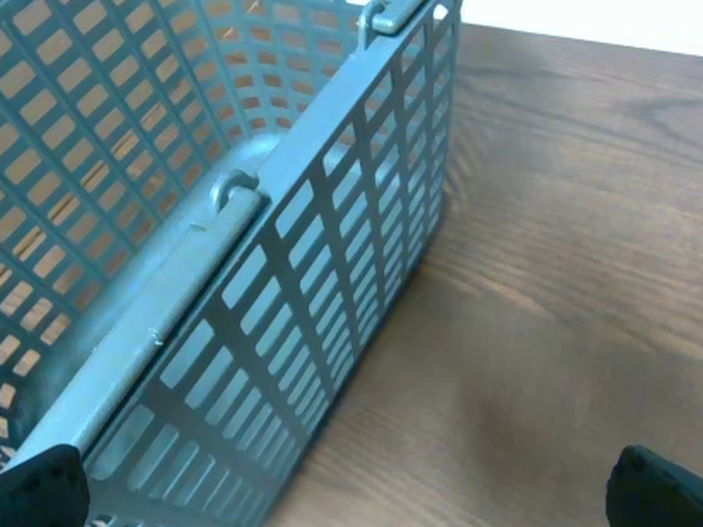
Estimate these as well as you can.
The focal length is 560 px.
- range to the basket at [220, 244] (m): 0.165
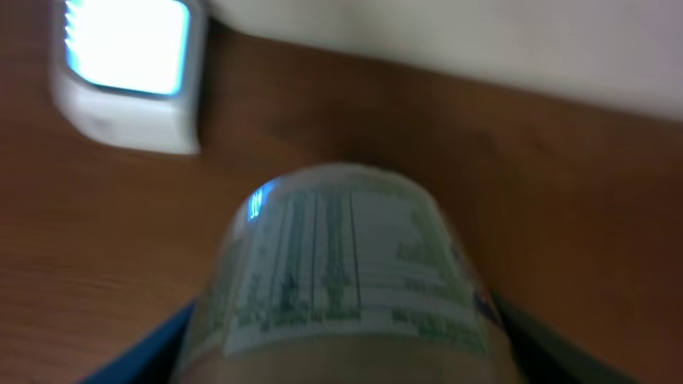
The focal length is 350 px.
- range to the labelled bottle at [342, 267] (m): 0.067
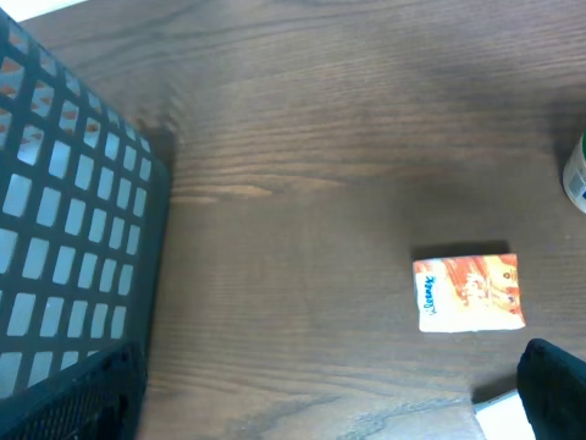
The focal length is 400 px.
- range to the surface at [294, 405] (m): 0.323
